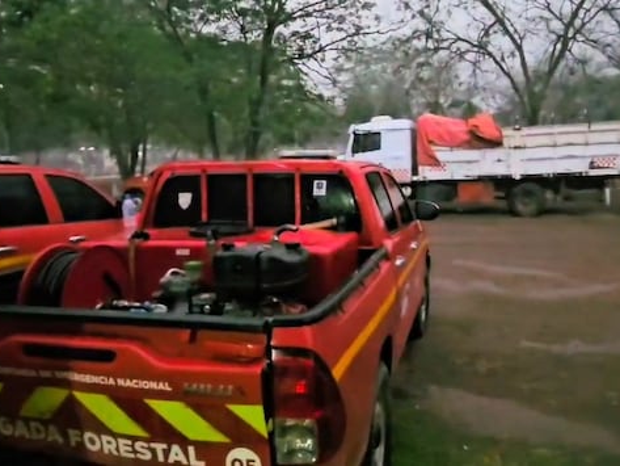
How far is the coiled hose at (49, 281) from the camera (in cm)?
319.7
